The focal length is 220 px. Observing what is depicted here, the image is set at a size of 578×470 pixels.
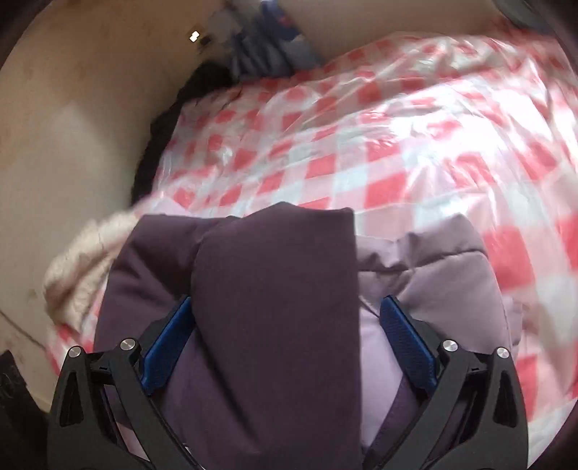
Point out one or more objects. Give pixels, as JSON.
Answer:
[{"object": "cream fleecy garment", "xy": [83, 260]}]

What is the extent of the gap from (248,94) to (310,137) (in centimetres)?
38.3

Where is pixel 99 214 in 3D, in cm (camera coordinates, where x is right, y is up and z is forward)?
(-69.1, 7.2, 61.1)

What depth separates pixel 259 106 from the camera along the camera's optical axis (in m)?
0.61

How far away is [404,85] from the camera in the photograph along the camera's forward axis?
0.35m

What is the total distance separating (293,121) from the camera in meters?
0.51

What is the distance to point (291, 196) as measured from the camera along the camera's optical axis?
1.179ft

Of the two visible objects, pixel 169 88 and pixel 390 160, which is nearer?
pixel 390 160

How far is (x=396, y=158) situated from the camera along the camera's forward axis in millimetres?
276

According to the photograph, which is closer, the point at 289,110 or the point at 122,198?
the point at 289,110

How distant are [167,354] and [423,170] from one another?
0.999 ft

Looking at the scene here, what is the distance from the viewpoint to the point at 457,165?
0.663ft

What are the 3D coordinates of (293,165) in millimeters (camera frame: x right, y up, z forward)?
(14, 135, 421)

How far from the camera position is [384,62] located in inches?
16.72

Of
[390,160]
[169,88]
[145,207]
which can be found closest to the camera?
[390,160]

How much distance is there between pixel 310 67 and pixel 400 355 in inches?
34.04

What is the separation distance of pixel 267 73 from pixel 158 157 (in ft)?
1.70

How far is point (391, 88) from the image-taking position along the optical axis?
36.9cm
